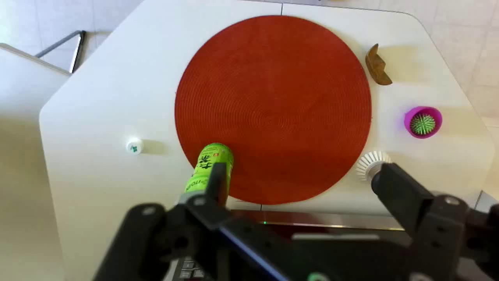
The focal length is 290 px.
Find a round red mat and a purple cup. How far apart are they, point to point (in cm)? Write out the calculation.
Round red mat: at (272, 111), depth ≈ 54.6 cm
Purple cup: at (439, 119), depth ≈ 52.0 cm
Offset in the image plane ≈ 30.1 cm
Depth offset = 54.6 - 52.0 = 2.6 cm
Total distance = √(offset in the image plane² + depth offset²) = √(30.1² + 2.6²) = 30.2 cm
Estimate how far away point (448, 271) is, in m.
0.072
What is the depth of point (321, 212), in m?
0.624
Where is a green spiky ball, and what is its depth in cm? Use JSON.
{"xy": [423, 124], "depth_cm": 52.6}
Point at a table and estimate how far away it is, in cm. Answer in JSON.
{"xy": [97, 105], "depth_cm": 54.9}
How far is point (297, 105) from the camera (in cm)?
54.1
